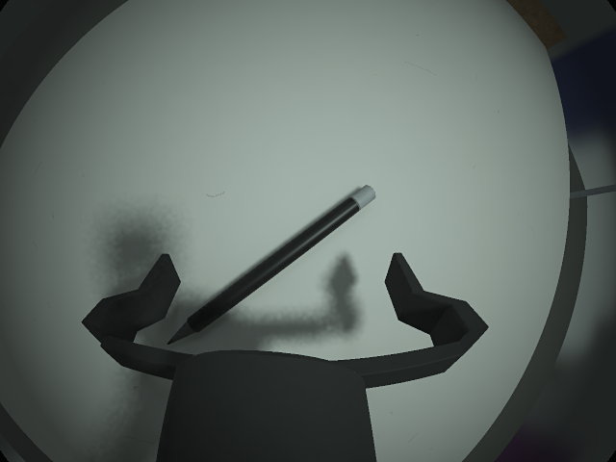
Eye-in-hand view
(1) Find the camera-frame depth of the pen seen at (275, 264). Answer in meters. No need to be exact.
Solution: about 0.12 m
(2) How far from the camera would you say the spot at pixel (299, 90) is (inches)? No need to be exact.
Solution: about 5 in
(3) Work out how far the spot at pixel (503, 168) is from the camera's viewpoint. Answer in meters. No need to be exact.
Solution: about 0.18 m
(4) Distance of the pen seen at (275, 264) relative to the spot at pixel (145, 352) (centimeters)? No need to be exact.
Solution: about 7 cm
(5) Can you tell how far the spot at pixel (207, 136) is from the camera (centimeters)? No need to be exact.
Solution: about 12 cm
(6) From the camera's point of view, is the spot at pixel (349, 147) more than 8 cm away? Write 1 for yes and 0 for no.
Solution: 1
